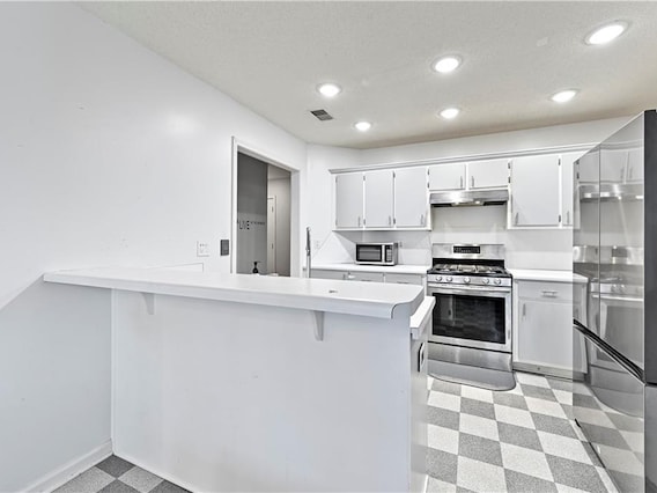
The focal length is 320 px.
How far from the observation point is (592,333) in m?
1.85

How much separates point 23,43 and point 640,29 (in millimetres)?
3239

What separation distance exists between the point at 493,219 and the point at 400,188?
110 cm

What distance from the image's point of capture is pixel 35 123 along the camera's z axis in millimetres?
1564

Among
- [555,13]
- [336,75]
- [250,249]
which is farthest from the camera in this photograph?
[250,249]

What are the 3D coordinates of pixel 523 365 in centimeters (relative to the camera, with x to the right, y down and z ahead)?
(183, 111, 301)

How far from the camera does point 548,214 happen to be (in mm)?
3200

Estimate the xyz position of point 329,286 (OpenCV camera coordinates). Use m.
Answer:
(0.00, 0.15, 1.24)

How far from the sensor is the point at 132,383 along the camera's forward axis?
181 cm

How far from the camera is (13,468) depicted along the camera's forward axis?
1519 mm

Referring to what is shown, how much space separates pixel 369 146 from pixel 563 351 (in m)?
3.09

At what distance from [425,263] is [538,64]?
2.33 meters

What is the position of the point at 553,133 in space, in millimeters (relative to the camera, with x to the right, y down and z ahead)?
(2408, -1203, 3441)

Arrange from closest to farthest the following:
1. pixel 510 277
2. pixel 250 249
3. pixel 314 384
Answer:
pixel 314 384
pixel 510 277
pixel 250 249

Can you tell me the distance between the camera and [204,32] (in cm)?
193

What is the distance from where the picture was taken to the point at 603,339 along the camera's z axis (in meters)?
1.72

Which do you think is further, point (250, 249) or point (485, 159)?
point (250, 249)

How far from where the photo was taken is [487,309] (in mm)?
3102

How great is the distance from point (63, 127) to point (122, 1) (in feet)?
2.37

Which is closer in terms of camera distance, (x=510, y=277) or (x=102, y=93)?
(x=102, y=93)

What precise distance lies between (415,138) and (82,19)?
321cm

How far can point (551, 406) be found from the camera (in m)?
2.38

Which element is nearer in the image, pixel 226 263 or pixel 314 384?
pixel 314 384
